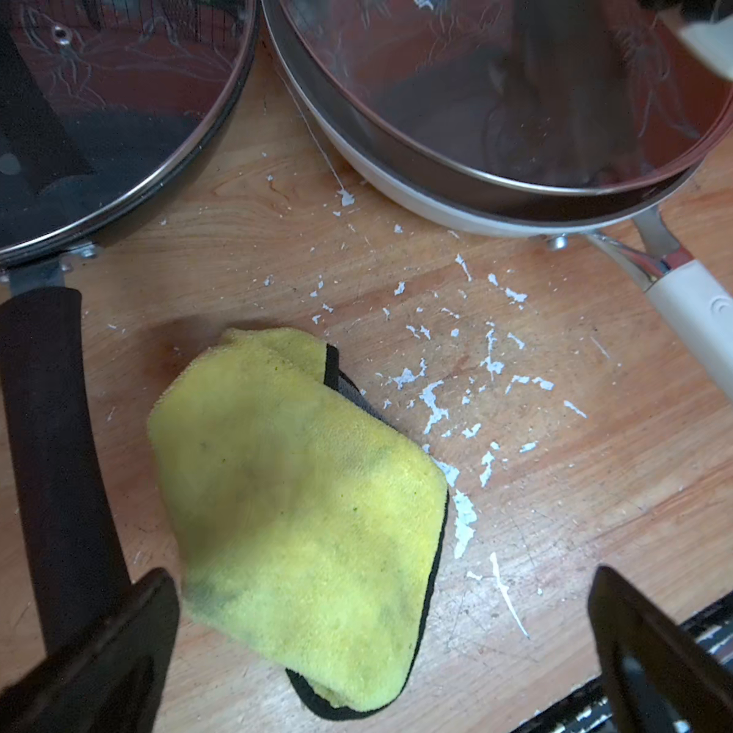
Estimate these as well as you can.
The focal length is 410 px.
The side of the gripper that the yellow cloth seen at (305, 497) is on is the left.
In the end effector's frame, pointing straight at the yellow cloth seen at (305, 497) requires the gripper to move down.
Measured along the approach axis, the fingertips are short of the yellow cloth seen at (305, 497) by 9.1 centimeters.
